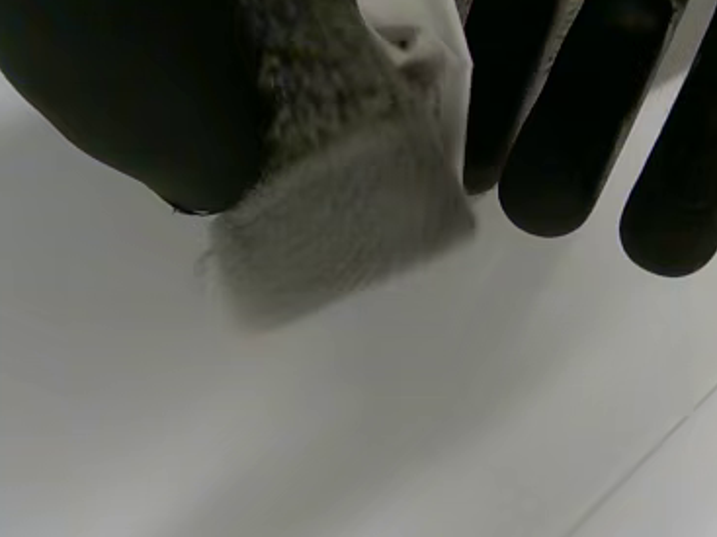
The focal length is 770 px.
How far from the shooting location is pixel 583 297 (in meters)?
0.208

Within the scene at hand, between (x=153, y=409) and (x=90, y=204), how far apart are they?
0.050 m

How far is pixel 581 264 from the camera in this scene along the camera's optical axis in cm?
20.8

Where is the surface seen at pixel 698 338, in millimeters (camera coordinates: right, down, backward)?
(98, 20, -215)

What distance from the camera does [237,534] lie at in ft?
0.615

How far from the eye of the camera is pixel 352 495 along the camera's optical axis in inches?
7.63

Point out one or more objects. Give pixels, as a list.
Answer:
- small white tag (409, 10)

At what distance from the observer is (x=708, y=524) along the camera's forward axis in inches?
8.43

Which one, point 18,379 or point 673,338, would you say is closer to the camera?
point 18,379

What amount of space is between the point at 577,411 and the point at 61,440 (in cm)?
12.9

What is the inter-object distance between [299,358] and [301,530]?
0.042 m

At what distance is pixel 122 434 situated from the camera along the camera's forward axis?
0.183 metres

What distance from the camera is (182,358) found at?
0.614ft

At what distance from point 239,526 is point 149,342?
4.9 cm

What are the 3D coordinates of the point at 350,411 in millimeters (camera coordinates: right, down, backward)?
(-2, 35, -194)

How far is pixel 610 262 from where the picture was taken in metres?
0.210
